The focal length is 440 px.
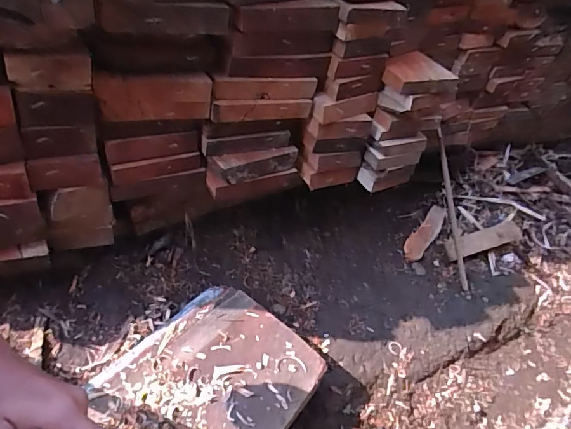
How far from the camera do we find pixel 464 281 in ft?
3.911

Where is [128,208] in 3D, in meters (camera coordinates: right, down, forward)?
(-0.345, -0.014, 0.937)

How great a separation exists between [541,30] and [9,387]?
1.283 meters

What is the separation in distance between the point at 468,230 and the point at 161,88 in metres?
0.947

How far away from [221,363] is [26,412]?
0.541 metres

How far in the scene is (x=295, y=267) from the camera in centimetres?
112.9

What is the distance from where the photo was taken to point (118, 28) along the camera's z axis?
0.673m

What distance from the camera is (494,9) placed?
3.185 ft

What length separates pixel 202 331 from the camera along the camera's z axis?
33.68 inches

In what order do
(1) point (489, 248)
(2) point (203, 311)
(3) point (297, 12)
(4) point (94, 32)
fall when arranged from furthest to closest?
(1) point (489, 248)
(2) point (203, 311)
(3) point (297, 12)
(4) point (94, 32)

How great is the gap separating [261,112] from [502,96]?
718mm

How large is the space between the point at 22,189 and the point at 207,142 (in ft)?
1.172

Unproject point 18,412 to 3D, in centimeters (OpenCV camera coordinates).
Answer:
(-18.6, 13.8, 29.3)

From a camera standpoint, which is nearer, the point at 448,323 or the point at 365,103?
the point at 365,103

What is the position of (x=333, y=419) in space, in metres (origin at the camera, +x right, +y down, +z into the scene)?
(0.099, 0.429, 0.923)

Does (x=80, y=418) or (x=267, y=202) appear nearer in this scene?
(x=80, y=418)

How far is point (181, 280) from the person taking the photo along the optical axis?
1.021 meters

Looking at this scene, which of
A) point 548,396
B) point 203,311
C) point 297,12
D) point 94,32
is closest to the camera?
point 94,32

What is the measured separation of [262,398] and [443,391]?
0.481 m

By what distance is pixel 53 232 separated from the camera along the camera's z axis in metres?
0.876

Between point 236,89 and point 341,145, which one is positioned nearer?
point 236,89

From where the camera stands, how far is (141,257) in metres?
1.030

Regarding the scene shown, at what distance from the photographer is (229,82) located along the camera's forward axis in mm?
816
